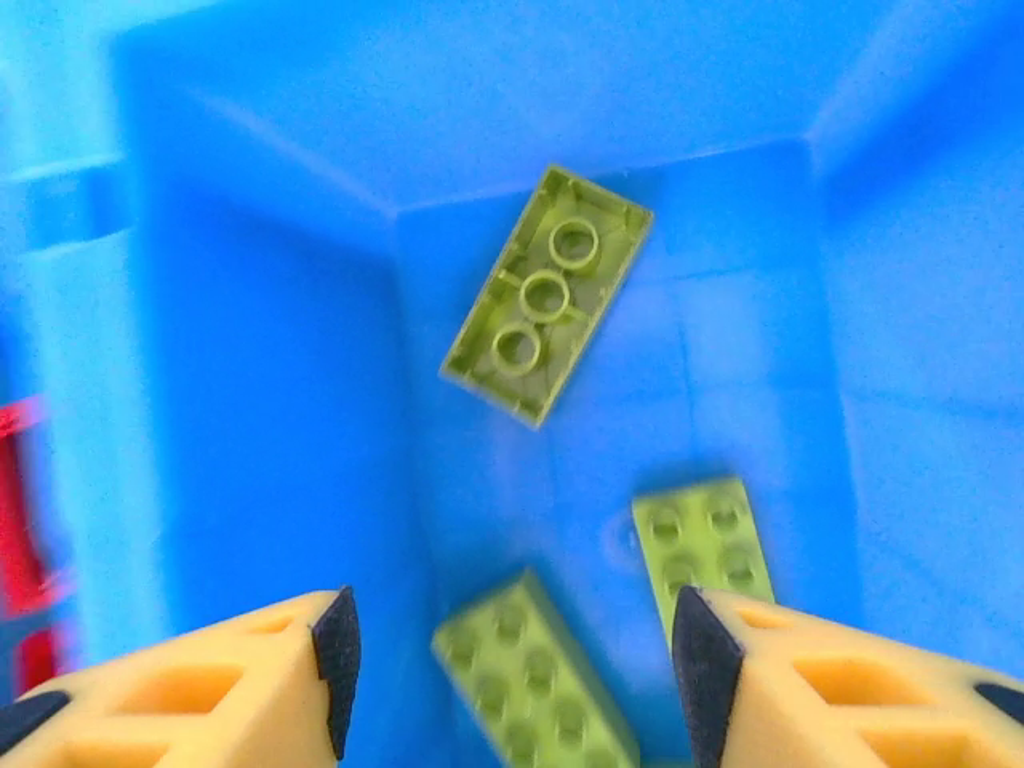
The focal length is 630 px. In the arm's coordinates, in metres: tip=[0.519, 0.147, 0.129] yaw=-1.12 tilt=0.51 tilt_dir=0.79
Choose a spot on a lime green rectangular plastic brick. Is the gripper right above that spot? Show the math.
Lime green rectangular plastic brick: at (698, 535)
Spot straight below the gripper: (573, 507)
Error right in the picture ≈ 0.036 m
Error up in the picture ≈ -0.004 m
Picture right, in the arm's axes = (cos(yaw), sin(yaw)) = (cos(-1.12), sin(-1.12)) = (0.436, -0.900)
Picture up, in the arm's axes = (-sin(yaw), cos(yaw)) = (0.900, 0.436)
Move = error right · picture right + error up · picture up = 0.036 · (0.436, -0.900) + (-0.004) · (0.900, 0.436) = (0.012, -0.034) m
New position = tip + move = (0.519, 0.147) + (0.012, -0.034) = (0.531, 0.113) m
Distance to move = √(0.012² + (-0.034)²) = 0.036 m
Lined up (within 0.02 m)? 0.036 ≥ 0.02, so no
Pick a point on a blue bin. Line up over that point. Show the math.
Blue bin: at (808, 336)
Spot straight below the gripper: (573, 507)
Error right in the picture ≈ 0.068 m
Error up in the picture ≈ 0.051 m
Picture right, in the arm's axes = (cos(yaw), sin(yaw)) = (cos(-1.12), sin(-1.12)) = (0.436, -0.900)
Picture up, in the arm's axes = (-sin(yaw), cos(yaw)) = (0.900, 0.436)
Move = error right · picture right + error up · picture up = 0.068 · (0.436, -0.900) + 0.051 · (0.900, 0.436) = (0.076, -0.039) m
New position = tip + move = (0.519, 0.147) + (0.076, -0.039) = (0.595, 0.108) m
Distance to move = √(0.076² + (-0.039)²) = 0.085 m
Lined up already (within 0.02 m)? 0.085 ≥ 0.02, so no
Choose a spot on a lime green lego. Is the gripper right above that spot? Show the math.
Lime green lego: at (570, 248)
Spot straight below the gripper: (573, 507)
Error right in the picture ≈ 0.002 m
Error up in the picture ≈ 0.076 m
Picture right, in the arm's axes = (cos(yaw), sin(yaw)) = (cos(-1.12), sin(-1.12)) = (0.436, -0.900)
Picture up, in the arm's axes = (-sin(yaw), cos(yaw)) = (0.900, 0.436)
Move = error right · picture right + error up · picture up = 0.002 · (0.436, -0.900) + 0.076 · (0.900, 0.436) = (0.069, 0.031) m
New position = tip + move = (0.519, 0.147) + (0.069, 0.031) = (0.588, 0.178) m
Distance to move = √(0.069² + 0.031²) = 0.076 m
Lined up (within 0.02 m)? 0.076 ≥ 0.02, so no
